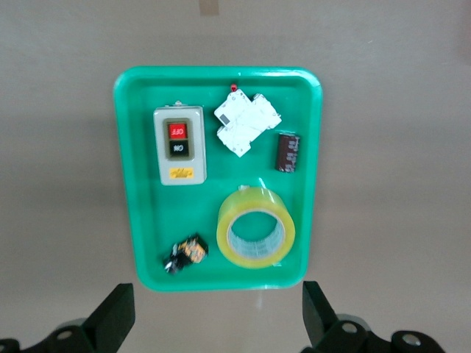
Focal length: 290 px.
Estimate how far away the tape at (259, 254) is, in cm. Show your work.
Actual size: about 11.9 cm
Opposite edges: (254, 268), (258, 187)
Size in pixels = sqrt((258 - 254)^2 + (268 - 187)^2) = 81 px
Distance = focal length * actual size / size in pixels = 290 * 11.9 / 81 = 42.6 cm
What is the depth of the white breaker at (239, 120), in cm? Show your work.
Actual size: about 7.6 cm
Opposite edges: (220, 138), (265, 98)
Size in pixels = sqrt((265 - 220)^2 + (138 - 98)^2) = 60 px
Distance = focal length * actual size / size in pixels = 290 * 7.6 / 60 = 36.7 cm
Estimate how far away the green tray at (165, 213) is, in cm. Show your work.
Actual size: about 33.3 cm
Opposite edges: (218, 67), (218, 289)
Size in pixels = 289 - 67 = 222 px
Distance = focal length * actual size / size in pixels = 290 * 33.3 / 222 = 43.5 cm
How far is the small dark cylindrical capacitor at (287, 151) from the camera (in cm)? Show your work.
Actual size: about 5.2 cm
Opposite edges: (284, 171), (290, 133)
Size in pixels = sqrt((290 - 284)^2 + (171 - 133)^2) = 38 px
Distance = focal length * actual size / size in pixels = 290 * 5.2 / 38 = 39.7 cm
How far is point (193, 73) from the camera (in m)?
0.353
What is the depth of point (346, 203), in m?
0.447
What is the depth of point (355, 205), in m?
0.449
